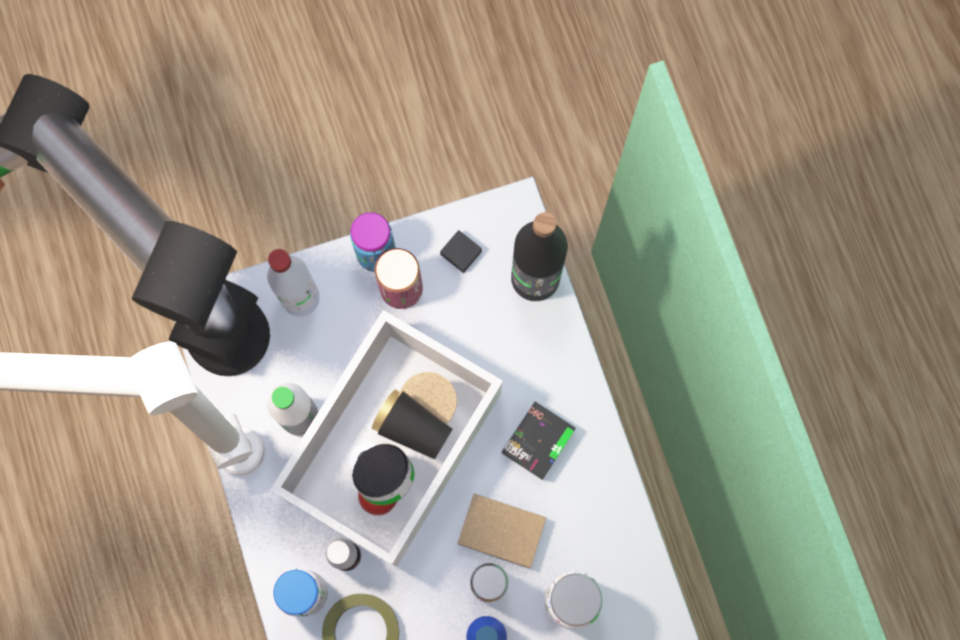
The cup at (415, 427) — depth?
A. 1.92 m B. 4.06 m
A.
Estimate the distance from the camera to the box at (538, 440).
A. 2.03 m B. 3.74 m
A.
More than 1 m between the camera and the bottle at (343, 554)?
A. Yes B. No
A.
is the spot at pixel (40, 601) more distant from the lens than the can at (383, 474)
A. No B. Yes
B.
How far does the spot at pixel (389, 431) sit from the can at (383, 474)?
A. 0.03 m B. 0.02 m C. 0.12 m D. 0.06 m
D.
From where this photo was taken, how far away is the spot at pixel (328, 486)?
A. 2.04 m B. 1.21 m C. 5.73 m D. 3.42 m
A.
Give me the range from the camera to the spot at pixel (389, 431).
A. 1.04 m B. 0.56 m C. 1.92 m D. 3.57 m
C.
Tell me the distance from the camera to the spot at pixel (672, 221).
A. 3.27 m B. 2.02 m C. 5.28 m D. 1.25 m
B.
